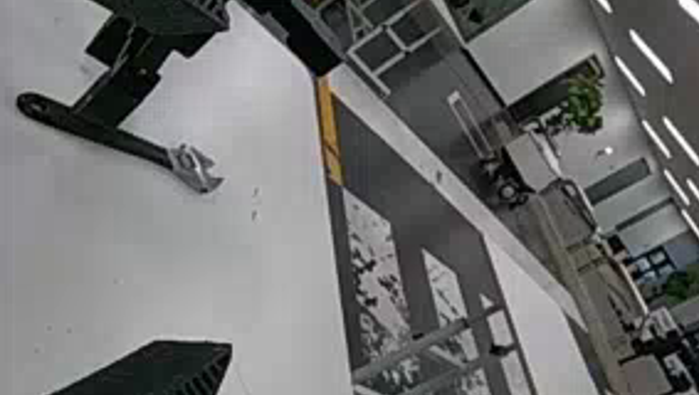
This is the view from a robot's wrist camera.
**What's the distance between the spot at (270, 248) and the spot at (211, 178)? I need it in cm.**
10.0 cm

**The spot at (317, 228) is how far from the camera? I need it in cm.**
71.7 cm

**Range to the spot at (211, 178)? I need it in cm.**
57.8 cm

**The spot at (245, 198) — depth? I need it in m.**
0.627 m

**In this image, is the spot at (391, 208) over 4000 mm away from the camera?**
no

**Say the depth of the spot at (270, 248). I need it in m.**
0.614 m

